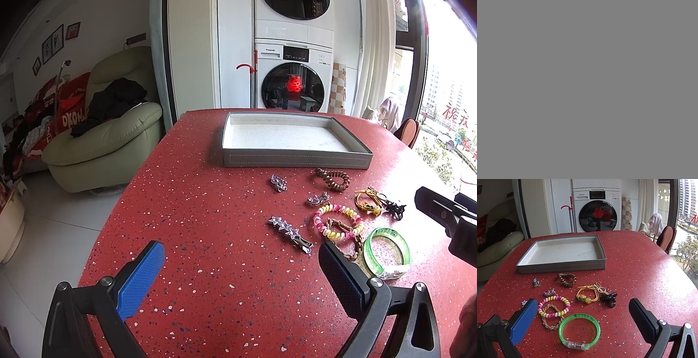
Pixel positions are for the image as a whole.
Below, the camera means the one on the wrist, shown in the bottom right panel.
Which one is closer to the lens, the grey tray at x=561, y=265 or pixel x=573, y=194, in this image? Answer in a sentence.
Answer: Comparing the grey tray at x=561, y=265 with pixel x=573, y=194, the nearer to the camera is the grey tray at x=561, y=265.
distance from camera to pixel x=621, y=207? Tell me briefly.
Answer: The camera is separated from pixel x=621, y=207 by 1183 mm.
Need the farther of pixel x=594, y=328 and pixel x=598, y=265 from the camera. Answer in a sentence.
Answer: Measured from the camera, the farther of pixel x=594, y=328 and pixel x=598, y=265 is pixel x=598, y=265.
What distance separates pixel x=621, y=207 from the grey tray at x=561, y=265? Answer in a sentence.
Answer: The segment joining pixel x=621, y=207 and the grey tray at x=561, y=265 has a length of 1276 mm.
Estimate, in the real 3D scene, the distance from pixel x=511, y=322 to pixel x=573, y=194. Answer in a sentence.
Answer: Measured in 3D, the distance from pixel x=511, y=322 to pixel x=573, y=194 is 1378 mm.
how far between pixel x=514, y=342 and pixel x=598, y=265
Tell me briefly.
Answer: The 3D distance between pixel x=514, y=342 and pixel x=598, y=265 comes to 283 mm.
Is it more than 30 mm from the camera to pixel x=514, y=342? Answer yes or no.
Answer: yes
